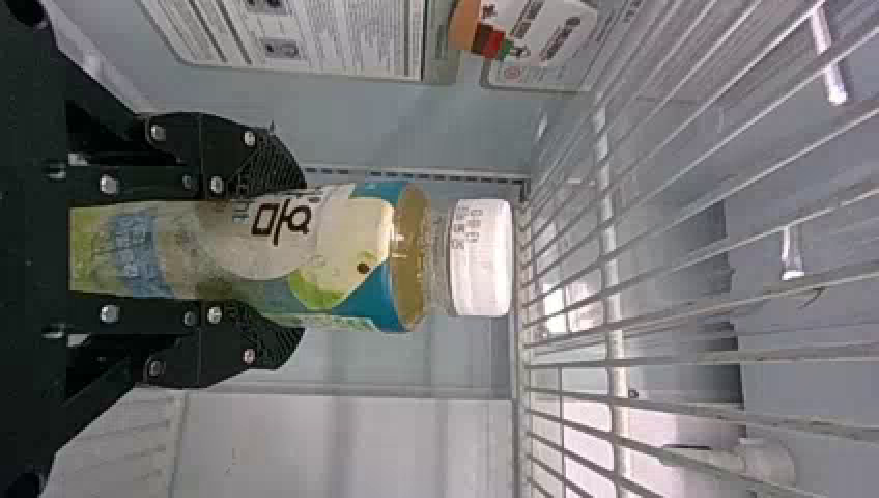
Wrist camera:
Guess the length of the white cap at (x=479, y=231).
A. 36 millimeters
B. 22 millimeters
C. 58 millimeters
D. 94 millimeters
A. 36 millimeters
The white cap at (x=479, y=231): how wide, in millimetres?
20 millimeters.
